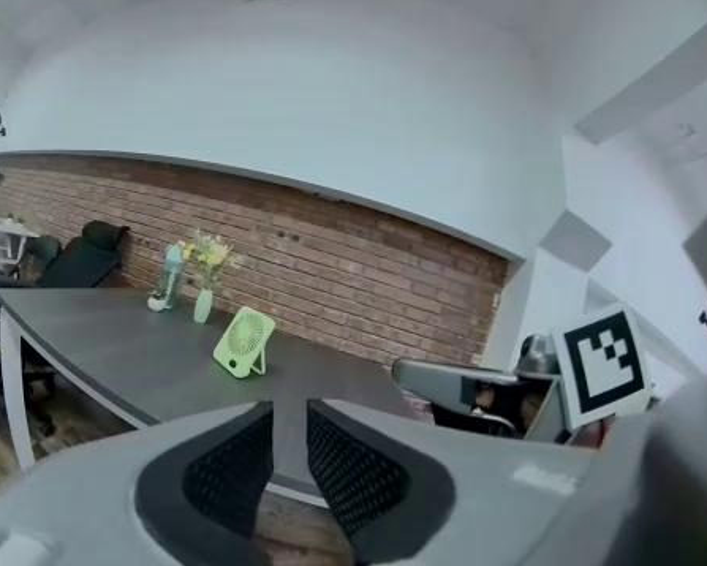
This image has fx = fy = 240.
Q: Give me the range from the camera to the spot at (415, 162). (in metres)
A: Approximately 1.039 metres
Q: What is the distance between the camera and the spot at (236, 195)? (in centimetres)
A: Approximately 107.9 centimetres
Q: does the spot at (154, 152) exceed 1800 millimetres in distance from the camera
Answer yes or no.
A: No
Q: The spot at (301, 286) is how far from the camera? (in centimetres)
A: Approximately 110.9 centimetres
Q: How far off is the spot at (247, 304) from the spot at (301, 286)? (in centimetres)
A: Approximately 28.1 centimetres
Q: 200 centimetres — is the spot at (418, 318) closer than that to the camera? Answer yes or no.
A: Yes
